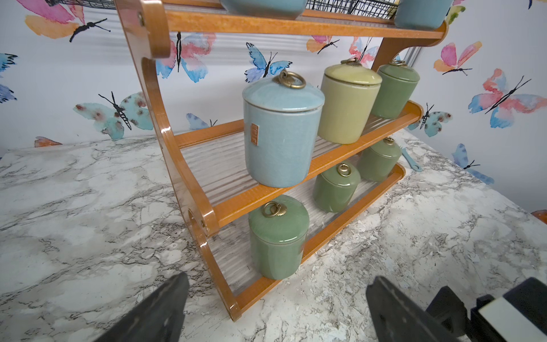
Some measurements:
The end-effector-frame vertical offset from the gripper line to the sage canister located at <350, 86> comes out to 7.1 cm up.
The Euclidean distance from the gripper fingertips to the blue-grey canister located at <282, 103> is 12.0 cm.
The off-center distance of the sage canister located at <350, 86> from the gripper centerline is 9.4 cm right.
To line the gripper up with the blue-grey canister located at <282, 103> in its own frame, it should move 0.5 cm right and 6.5 cm up.
